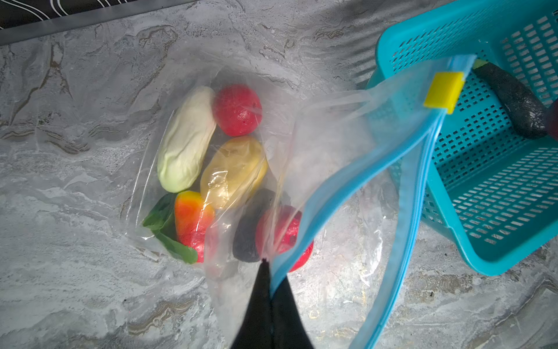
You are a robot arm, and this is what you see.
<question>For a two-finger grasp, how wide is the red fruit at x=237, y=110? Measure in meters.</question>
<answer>0.058 m</answer>
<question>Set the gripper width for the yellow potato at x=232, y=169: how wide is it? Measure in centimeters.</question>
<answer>6.4 cm</answer>
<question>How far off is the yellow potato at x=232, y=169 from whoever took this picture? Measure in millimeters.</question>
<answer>230 mm</answer>
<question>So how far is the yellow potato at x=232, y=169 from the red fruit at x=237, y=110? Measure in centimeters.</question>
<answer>6.5 cm</answer>
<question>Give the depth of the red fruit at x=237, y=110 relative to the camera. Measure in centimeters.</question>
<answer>22.9 cm</answer>
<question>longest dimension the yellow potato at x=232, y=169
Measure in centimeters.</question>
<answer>9.4 cm</answer>
